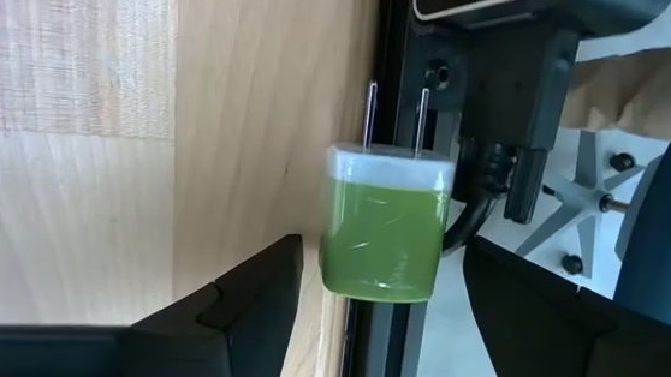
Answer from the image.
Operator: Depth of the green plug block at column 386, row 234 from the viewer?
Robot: 8.8 cm.
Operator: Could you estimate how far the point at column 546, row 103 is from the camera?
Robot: 8.1 cm.
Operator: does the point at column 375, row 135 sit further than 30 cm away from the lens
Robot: No.
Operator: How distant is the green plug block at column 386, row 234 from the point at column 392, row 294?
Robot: 1.5 cm.
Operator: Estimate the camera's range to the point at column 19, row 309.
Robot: 9.7 cm.
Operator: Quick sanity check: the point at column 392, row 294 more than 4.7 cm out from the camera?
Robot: Yes.
